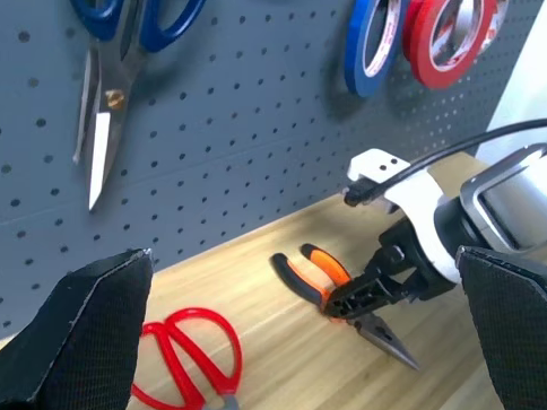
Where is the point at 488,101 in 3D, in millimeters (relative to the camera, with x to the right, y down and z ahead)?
(330, -160, 692)

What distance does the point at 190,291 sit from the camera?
38.9 centimetres

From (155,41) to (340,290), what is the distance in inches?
9.52

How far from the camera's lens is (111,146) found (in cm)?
26.5

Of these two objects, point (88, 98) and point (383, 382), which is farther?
point (383, 382)

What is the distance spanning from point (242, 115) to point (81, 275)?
0.973 ft

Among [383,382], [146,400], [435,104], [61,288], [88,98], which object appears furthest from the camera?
[435,104]

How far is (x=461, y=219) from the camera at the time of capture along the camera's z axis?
290 millimetres

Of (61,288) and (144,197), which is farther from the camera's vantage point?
(144,197)

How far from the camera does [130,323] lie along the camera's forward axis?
0.289ft

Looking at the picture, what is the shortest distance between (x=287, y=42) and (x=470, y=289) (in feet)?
0.974

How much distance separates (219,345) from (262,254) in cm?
11.4

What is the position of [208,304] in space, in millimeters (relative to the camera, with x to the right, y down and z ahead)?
(-57, 87, 381)

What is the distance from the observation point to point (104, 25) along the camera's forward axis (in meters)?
0.220

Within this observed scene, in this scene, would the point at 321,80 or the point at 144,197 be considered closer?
the point at 144,197

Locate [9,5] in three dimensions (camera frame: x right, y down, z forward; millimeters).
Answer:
(-129, -98, 217)

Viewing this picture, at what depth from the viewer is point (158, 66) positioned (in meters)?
0.288

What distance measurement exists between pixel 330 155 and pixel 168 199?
0.199 metres

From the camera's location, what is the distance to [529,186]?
10.34 inches

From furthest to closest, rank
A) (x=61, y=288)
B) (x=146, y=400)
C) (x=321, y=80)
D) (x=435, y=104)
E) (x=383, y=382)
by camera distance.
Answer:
(x=435, y=104) > (x=321, y=80) > (x=383, y=382) > (x=146, y=400) > (x=61, y=288)

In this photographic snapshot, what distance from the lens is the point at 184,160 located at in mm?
346

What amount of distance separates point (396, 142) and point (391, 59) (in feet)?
0.502

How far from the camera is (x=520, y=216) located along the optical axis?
0.270 metres
